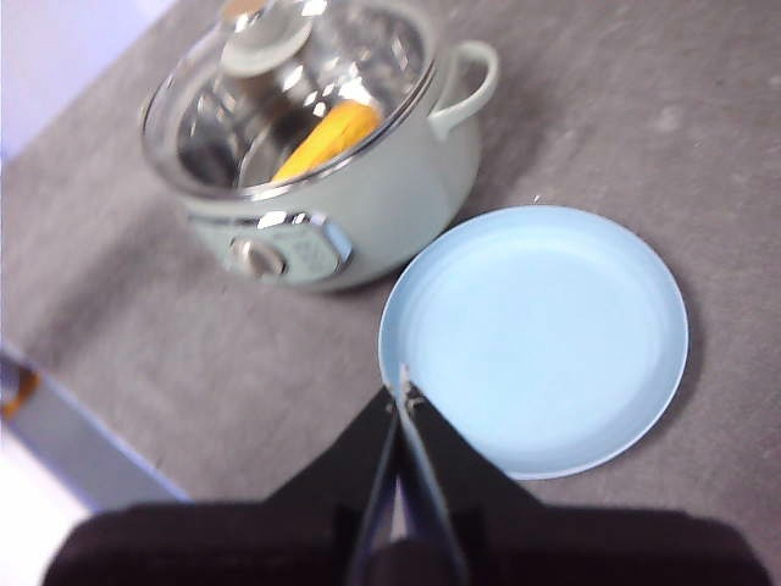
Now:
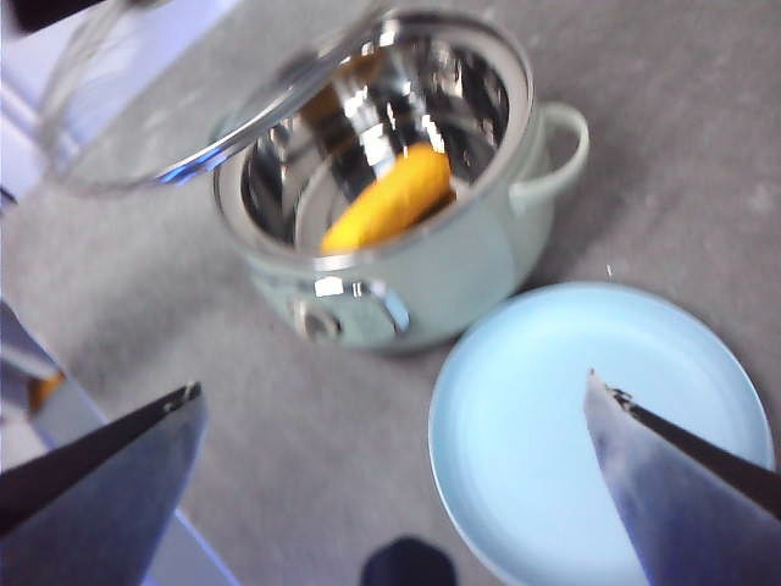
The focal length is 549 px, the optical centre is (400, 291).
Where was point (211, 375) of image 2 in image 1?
[166, 336]
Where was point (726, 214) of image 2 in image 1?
[636, 136]
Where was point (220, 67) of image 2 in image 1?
[160, 64]
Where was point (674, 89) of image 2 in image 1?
[583, 38]
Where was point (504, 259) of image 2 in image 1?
[435, 183]
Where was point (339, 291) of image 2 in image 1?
[280, 221]
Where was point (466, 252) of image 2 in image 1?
[397, 172]
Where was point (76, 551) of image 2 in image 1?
on the gripper
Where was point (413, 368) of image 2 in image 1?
[362, 303]
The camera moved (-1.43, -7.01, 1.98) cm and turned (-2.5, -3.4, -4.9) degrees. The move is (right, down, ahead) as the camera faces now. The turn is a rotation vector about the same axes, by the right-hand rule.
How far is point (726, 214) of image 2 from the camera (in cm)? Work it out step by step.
In image 1: (636, 136)
Lens distortion: small
Corrected for the turn = (636, 136) rotated by (2.5, 3.4, 4.9) degrees = (693, 128)
Parallax in y = 128 - 214 = -86 px
Pixels from centre = 128 - 291 = -163 px
Depth = (focal length · move down - pixels from centre · move ahead) / parallax = (549 · (-7.01) - (-163) · 1.98) / (-86) = (-3848.49 - (-322.74)) / (-86) = -3525.75 / (-86) = 41.0 cm
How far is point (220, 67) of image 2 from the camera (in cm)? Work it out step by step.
In image 1: (160, 64)
Lens distortion: small
Corrected for the turn = (160, 64) rotated by (2.5, 3.4, 4.9) degrees = (215, 23)
Parallax in y = 23 - 67 = -44 px
Pixels from centre = 23 - 291 = -268 px
Depth = (focal length · move down - pixels from centre · move ahead) / parallax = (549 · (-7.01) - (-268) · 1.98) / (-44) = (-3848.49 - (-530.64)) / (-44) = -3317.85 / (-44) = 75.4 cm
